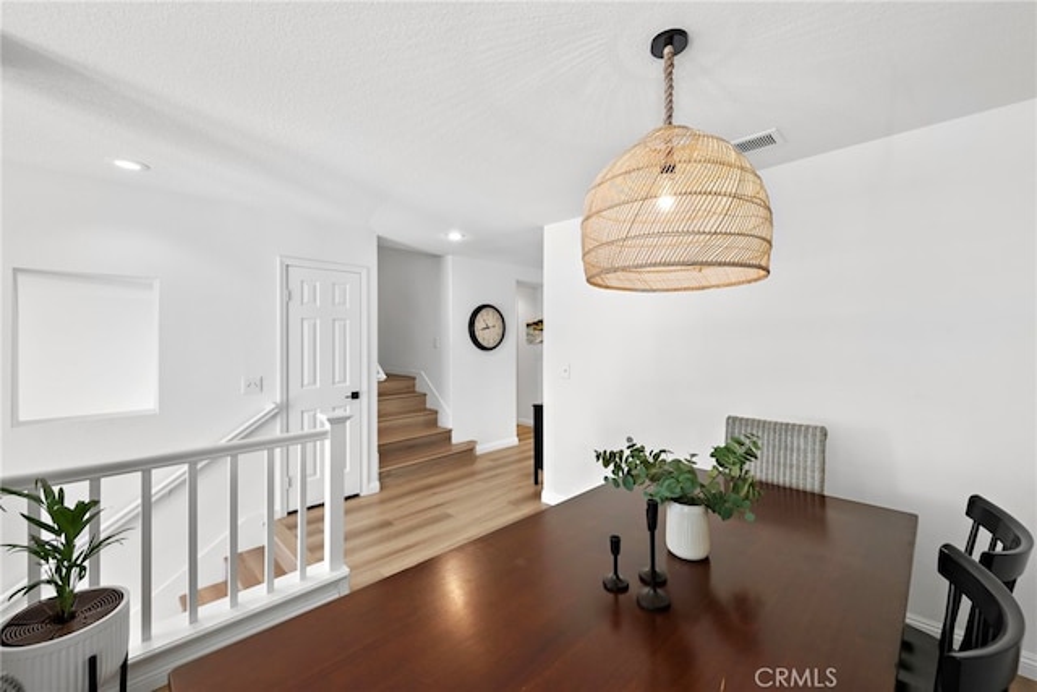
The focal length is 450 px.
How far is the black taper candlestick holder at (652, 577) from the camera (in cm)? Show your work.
Endpoints: (653, 499), (653, 612)
Real size ≈ 27.9 cm
Size in the image = 612 - 499 = 113 px
Depth = focal length * real size / size in the image = 450 * 27.9 / 113 = 111.1 cm
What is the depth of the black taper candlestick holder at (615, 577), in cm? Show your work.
Endpoints: (610, 535), (622, 594)
Real size ≈ 15.5 cm
Size in the image = sqrt((622 - 610)^2 + (594 - 535)^2) = 60 px
Depth = focal length * real size / size in the image = 450 * 15.5 / 60 = 116.2 cm
